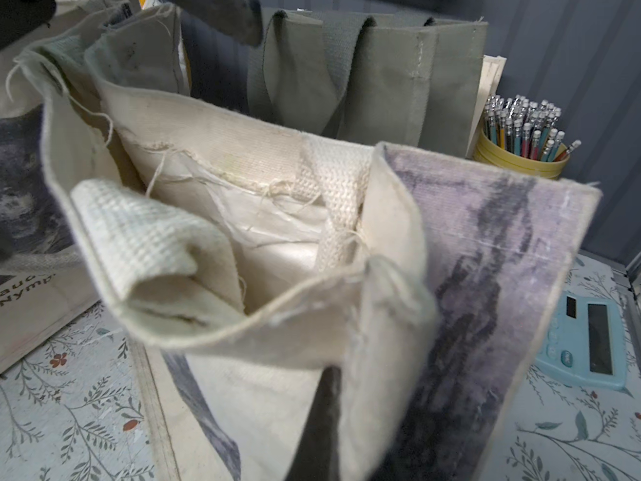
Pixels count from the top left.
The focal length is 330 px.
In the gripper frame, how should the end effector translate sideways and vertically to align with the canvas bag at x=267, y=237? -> 1.2 inches to the left, then 0.9 inches up
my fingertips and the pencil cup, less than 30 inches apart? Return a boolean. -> true
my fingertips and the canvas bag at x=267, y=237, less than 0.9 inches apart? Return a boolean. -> false
